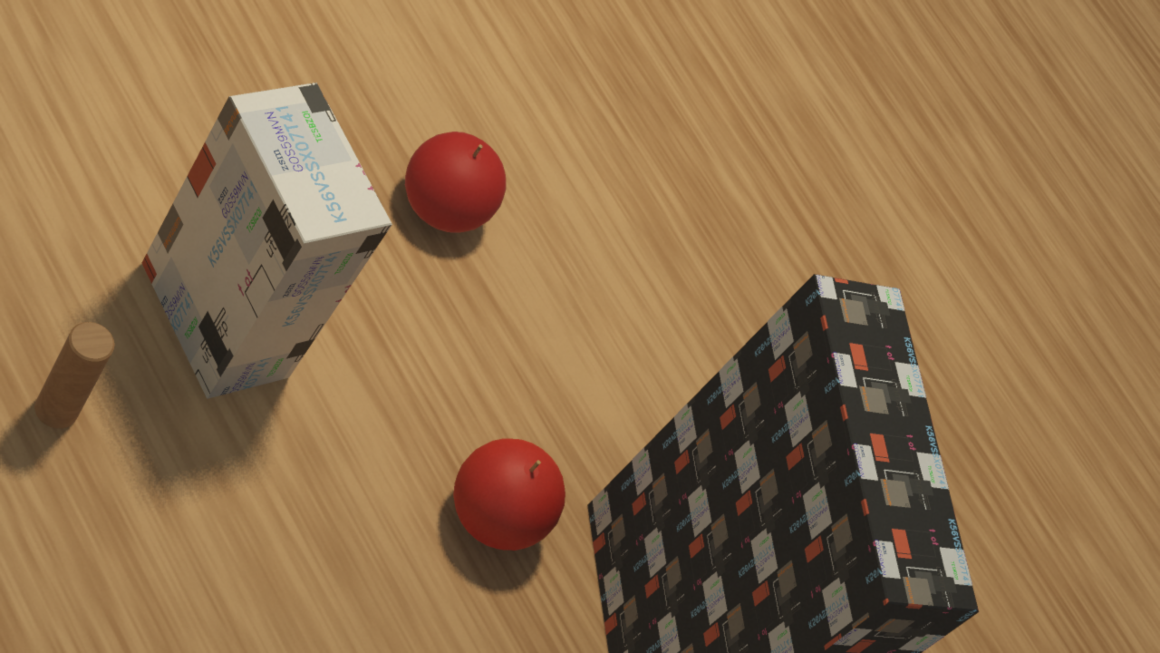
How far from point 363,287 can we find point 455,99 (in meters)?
0.187

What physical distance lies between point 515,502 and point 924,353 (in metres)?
0.428

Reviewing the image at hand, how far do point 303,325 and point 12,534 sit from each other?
19.8cm

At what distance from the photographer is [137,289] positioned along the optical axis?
1218 millimetres

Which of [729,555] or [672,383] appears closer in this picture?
[729,555]

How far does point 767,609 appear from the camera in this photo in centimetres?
108.0

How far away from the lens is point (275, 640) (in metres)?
1.137

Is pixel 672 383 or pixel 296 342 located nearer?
pixel 296 342

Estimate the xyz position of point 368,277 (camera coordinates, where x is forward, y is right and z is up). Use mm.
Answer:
(1301, -134, 31)

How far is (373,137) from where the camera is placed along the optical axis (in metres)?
1.365

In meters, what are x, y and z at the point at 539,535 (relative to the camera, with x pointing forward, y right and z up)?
(1.207, -0.024, -0.123)

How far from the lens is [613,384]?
4.415 ft

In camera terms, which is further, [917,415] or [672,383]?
[672,383]

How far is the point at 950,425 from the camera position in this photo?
1.468m

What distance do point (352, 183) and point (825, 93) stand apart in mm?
591

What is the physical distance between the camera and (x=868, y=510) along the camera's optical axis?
101.1 centimetres

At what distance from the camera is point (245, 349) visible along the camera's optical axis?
116.2 centimetres
